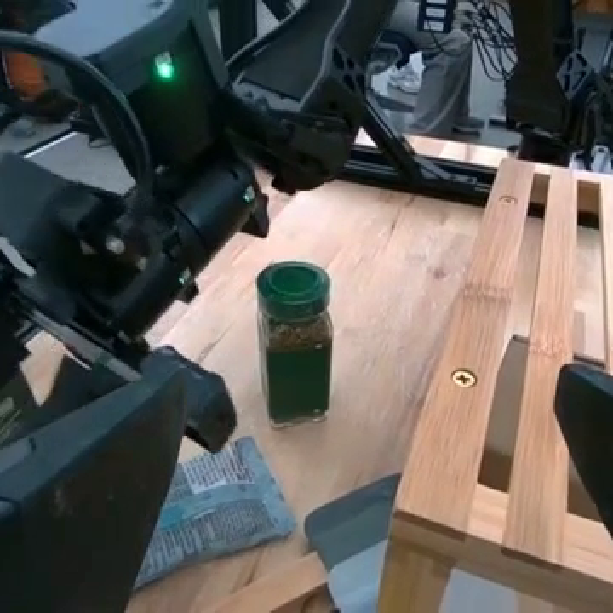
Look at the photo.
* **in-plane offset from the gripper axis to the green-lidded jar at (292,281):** 1.1 inches left / 1.9 inches down
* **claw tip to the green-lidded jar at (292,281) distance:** 9.0 inches
